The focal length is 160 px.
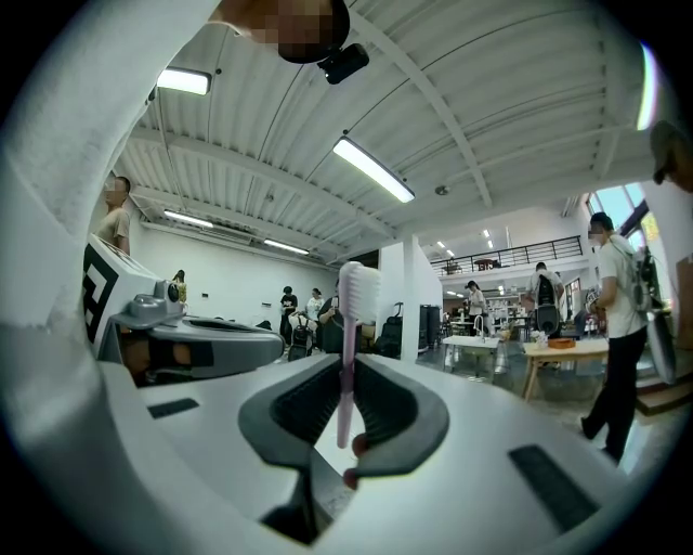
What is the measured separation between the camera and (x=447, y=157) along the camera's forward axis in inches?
54.36

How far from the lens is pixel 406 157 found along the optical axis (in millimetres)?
1452

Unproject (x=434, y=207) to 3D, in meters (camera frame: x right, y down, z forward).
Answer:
(1.294, -1.006, 2.152)

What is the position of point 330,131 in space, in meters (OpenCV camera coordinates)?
(-0.153, -1.331, 1.221)

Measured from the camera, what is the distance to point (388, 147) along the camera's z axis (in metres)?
1.36

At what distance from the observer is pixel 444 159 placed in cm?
141.3

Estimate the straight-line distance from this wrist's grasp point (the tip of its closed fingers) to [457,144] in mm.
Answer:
2106

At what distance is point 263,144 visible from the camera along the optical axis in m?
1.27

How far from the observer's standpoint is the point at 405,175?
166.5 centimetres

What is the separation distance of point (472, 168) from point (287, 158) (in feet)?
6.84

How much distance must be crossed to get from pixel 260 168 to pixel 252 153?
0.20 meters

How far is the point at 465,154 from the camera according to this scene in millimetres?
1278

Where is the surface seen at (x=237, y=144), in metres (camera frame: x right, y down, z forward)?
(-1.118, -1.334, 1.210)

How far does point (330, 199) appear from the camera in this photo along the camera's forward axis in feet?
6.76

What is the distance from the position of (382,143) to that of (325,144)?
56.3 cm

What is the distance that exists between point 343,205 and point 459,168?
1.55m

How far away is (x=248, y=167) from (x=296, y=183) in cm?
58.1

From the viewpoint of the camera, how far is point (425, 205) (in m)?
2.13

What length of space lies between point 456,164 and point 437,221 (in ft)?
3.25
